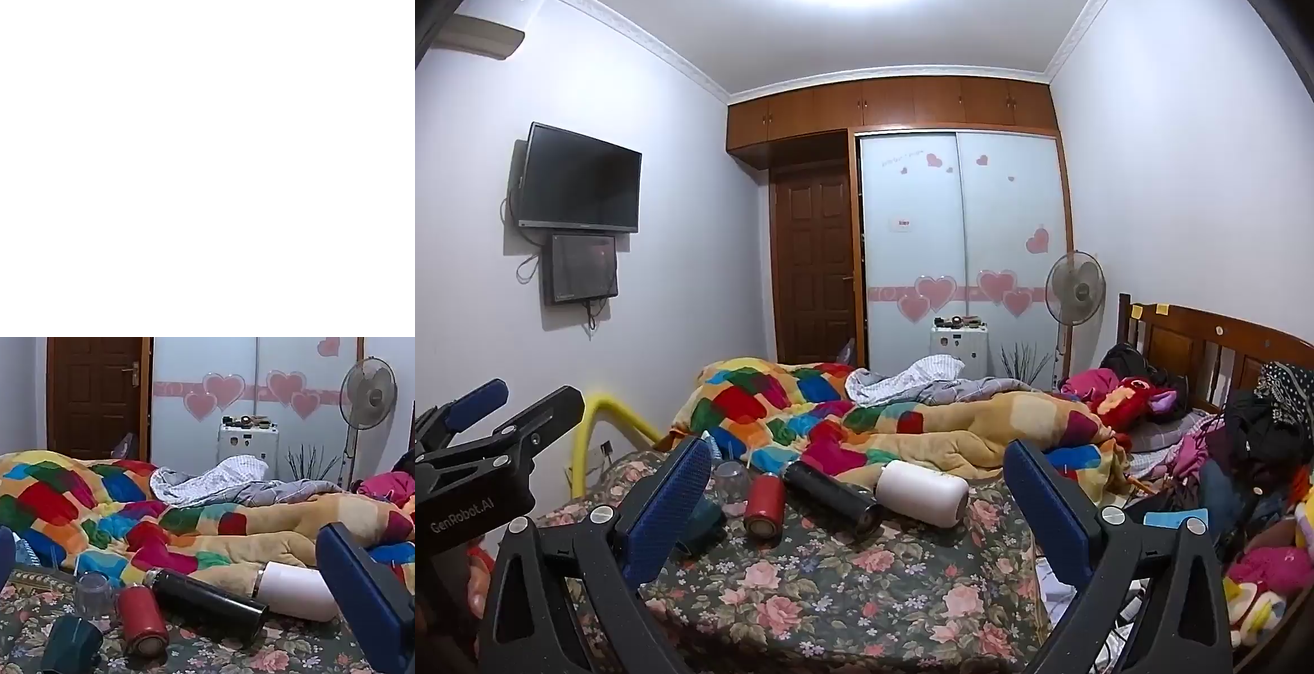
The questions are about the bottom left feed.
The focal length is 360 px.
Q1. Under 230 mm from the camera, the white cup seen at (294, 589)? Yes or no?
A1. No.

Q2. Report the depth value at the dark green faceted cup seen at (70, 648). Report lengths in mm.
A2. 420 mm.

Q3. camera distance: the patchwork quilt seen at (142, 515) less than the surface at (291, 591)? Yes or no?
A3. No.

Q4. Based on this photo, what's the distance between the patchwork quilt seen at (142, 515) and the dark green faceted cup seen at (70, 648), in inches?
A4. 27.4 in.

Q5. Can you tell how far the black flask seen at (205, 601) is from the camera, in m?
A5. 0.547 m.

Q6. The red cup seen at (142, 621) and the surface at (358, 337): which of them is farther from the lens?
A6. The surface at (358, 337).

